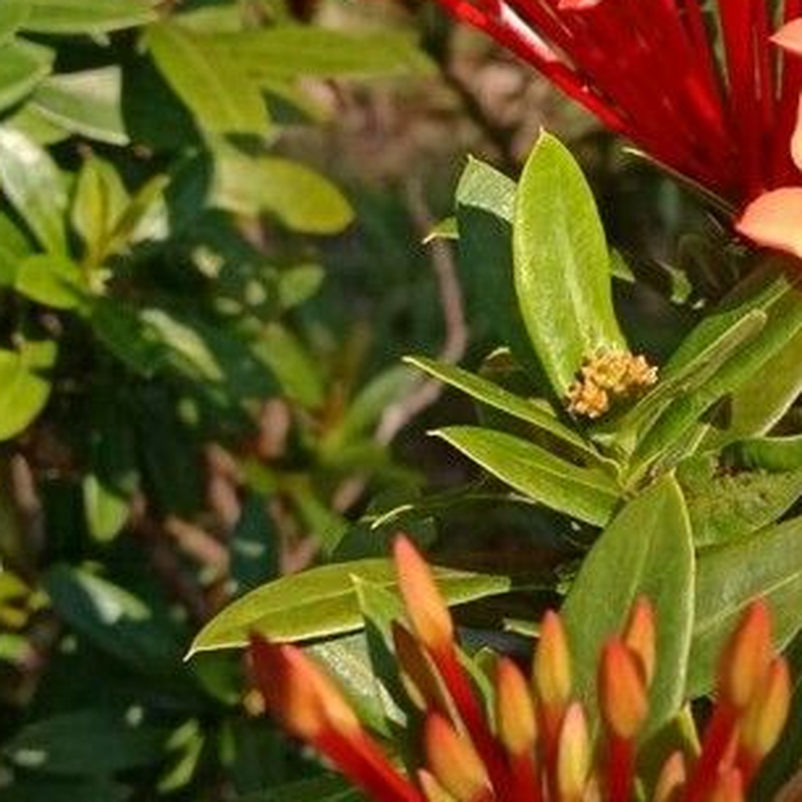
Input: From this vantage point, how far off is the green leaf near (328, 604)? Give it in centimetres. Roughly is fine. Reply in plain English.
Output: The depth is 33 cm.
